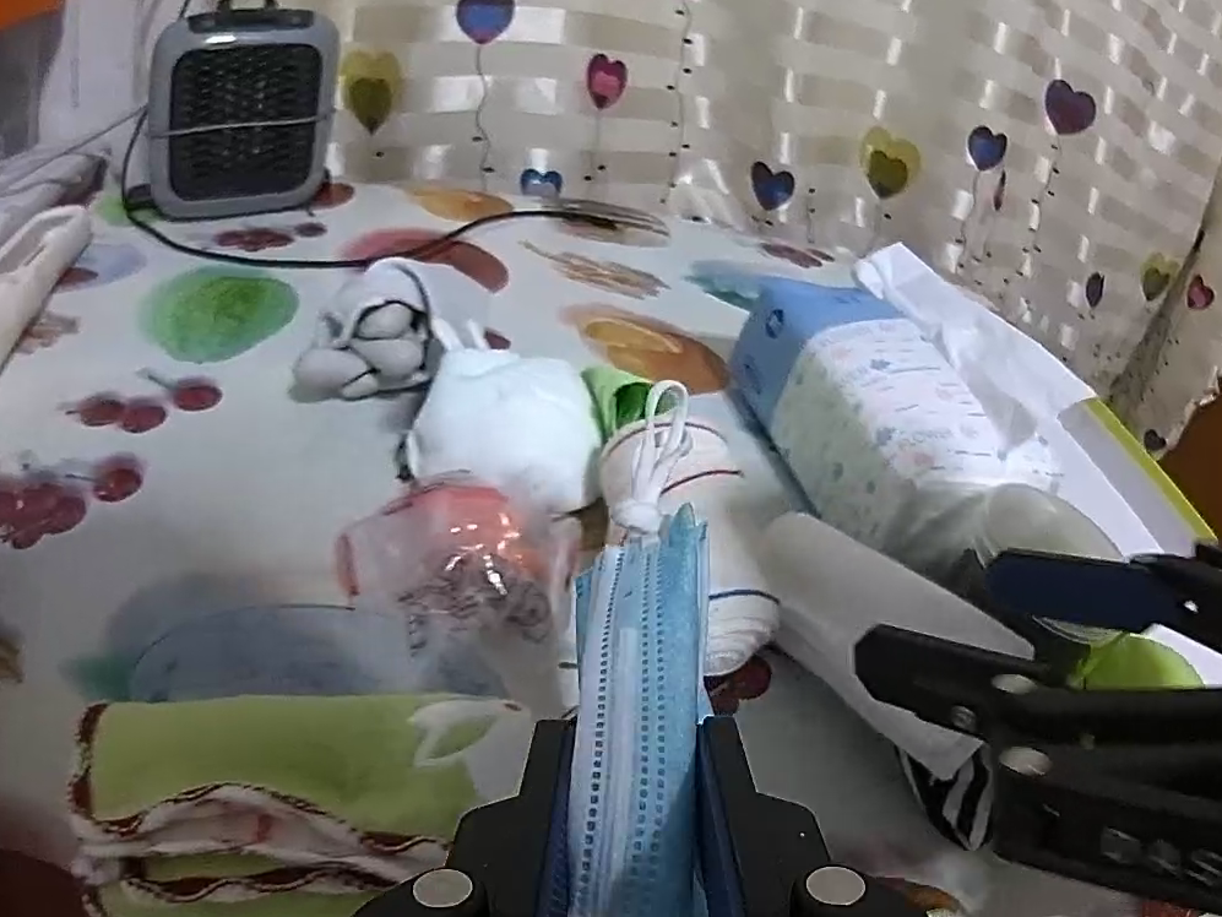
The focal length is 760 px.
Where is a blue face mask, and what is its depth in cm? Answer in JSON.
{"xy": [640, 601], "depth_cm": 13.4}
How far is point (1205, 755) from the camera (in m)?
0.093
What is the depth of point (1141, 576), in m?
0.166
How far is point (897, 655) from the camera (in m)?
0.161
